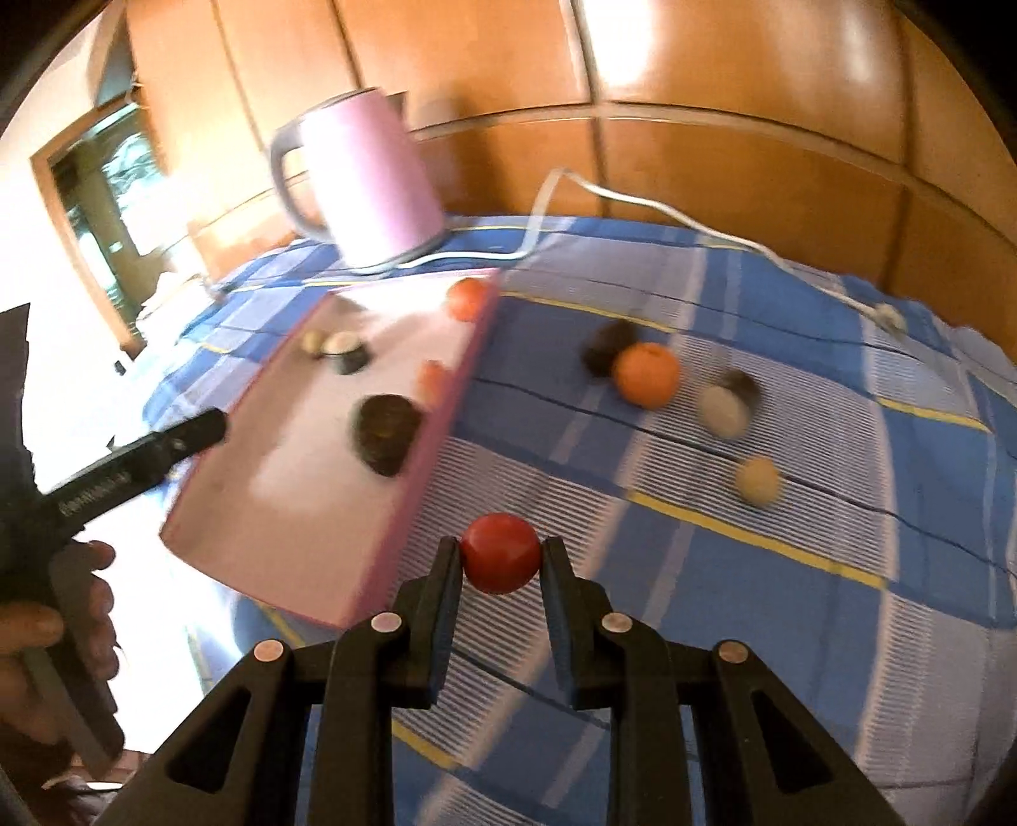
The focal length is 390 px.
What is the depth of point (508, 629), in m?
0.156
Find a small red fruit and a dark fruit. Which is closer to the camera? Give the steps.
Small red fruit: at (501, 551), depth ≈ 11.0 cm
Dark fruit: at (607, 344), depth ≈ 22.9 cm
Depths: 11.0 < 22.9
Closer to the camera: small red fruit
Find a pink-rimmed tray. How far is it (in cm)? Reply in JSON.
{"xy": [439, 439], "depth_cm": 22.3}
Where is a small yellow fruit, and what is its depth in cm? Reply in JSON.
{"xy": [757, 480], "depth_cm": 16.3}
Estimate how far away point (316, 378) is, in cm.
30.5
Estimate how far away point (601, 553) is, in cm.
17.4
